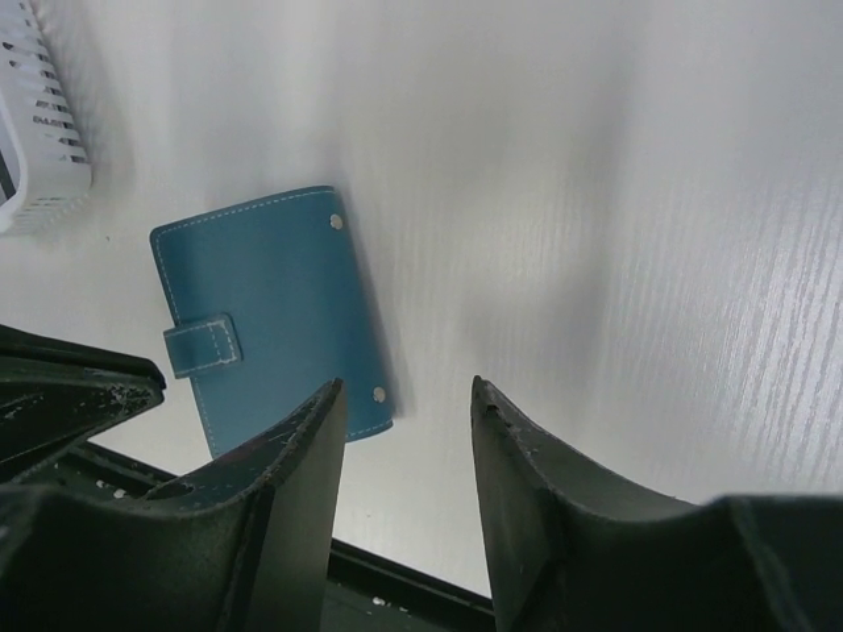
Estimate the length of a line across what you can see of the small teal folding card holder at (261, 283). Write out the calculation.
True size: about 8.6 cm
Edge pixels: (169, 353), (366, 305)
Apparent size = sqrt((366 - 169)^2 + (353 - 305)^2) = 203 px
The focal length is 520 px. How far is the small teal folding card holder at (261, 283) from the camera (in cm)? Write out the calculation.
Depth = focal length * true size / apparent size = 520 * 8.6 / 203 = 22.0 cm
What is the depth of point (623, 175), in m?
0.17
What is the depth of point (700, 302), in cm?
17.1
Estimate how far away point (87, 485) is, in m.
0.33
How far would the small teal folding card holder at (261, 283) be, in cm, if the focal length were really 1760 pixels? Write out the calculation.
Depth = focal length * true size / apparent size = 1760 * 8.6 / 203 = 74.6 cm
